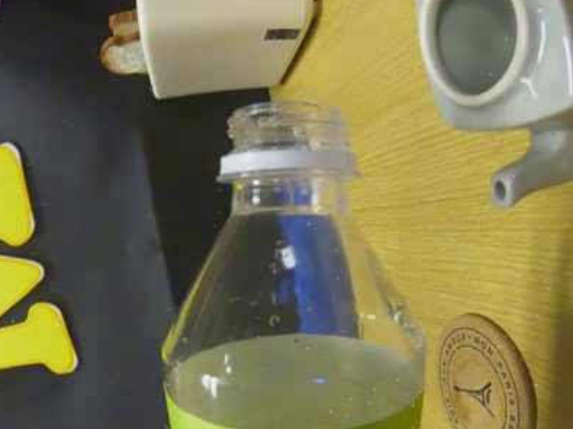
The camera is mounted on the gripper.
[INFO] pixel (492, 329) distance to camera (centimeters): 22.1
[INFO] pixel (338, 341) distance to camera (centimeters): 8.2
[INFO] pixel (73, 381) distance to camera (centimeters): 54.9
